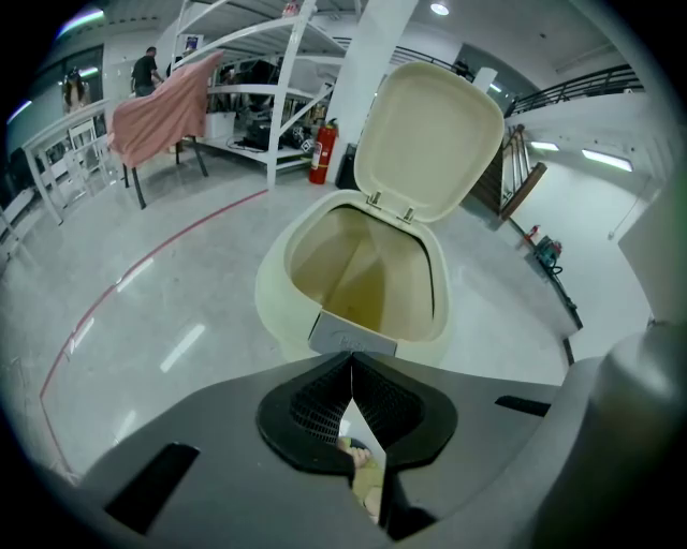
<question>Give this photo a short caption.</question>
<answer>Gripper facing an open cream bin</answer>
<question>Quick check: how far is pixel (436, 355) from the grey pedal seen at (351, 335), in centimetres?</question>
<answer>Roughly 8.6 cm</answer>
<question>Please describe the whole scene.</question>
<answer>A wide, fisheye view from a gripper shows a cream container with its lid raised on a shiny pale floor. Behind it are white metal shelves, a red fire extinguisher, and a pink cloth draped over something with dark legs. A person in dark clothes stands in the background on the left, and there are railings and ceiling lights on the right.</answer>
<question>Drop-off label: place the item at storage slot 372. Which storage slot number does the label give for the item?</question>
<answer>Slot 372</answer>
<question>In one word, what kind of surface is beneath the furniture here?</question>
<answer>Floor</answer>
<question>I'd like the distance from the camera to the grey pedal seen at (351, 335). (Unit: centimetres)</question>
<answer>Roughly 11.4 cm</answer>
